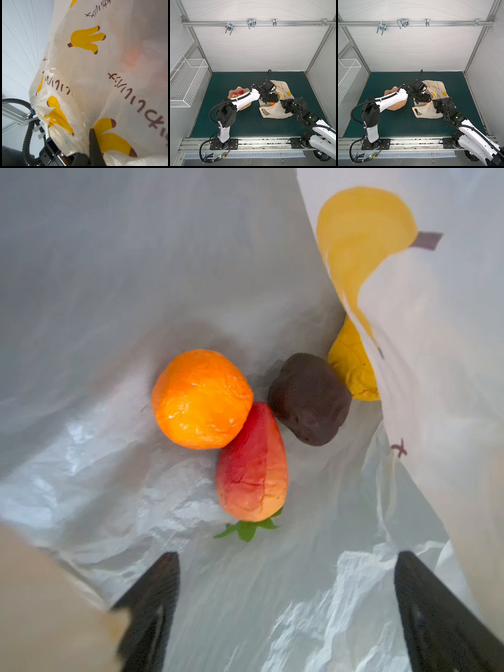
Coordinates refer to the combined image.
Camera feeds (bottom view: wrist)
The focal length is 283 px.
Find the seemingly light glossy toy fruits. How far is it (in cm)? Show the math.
Position in the image: (254, 464)
Endpoints: (218, 461), (286, 461)
Size in pixels = 286 - 218 = 68 px
True size ≈ 4.5 cm
Depth = focal length · true size / size in pixels = 283 · 4.5 / 68 = 18.7 cm
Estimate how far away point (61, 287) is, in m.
0.150
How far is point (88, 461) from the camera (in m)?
0.166
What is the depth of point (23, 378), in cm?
14.7
